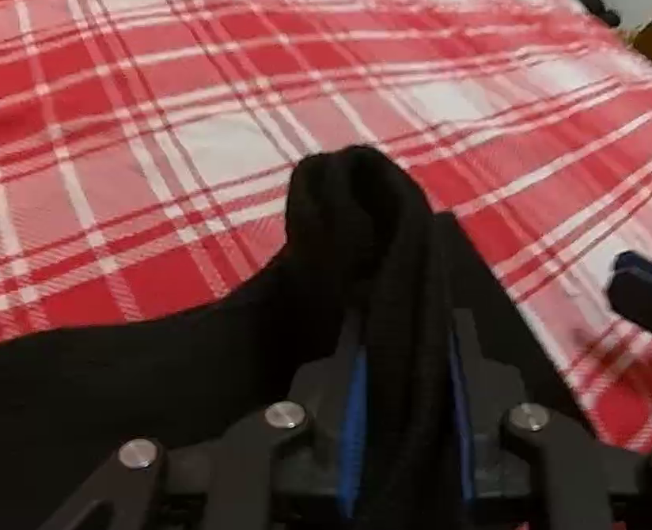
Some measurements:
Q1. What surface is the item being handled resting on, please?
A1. It is resting on a red and white plaid cloth, which looks like a bedspread.

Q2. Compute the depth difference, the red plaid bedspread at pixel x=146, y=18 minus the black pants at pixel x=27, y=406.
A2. ~135 mm

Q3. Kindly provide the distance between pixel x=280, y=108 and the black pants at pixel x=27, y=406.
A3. ~208 mm

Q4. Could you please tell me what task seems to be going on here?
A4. Gripping or folding black fabric

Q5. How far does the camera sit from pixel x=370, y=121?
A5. ~290 mm

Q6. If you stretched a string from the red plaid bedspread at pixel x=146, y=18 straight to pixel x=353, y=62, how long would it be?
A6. ~151 mm

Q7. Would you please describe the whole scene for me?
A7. A black gripper with blue inner pads and silver round fasteners is pinching up a fold of black fabric. The fabric lies on a red and white plaid cloth that fills most of the background. A dark object with a bluish top is partly visible at the right edge.

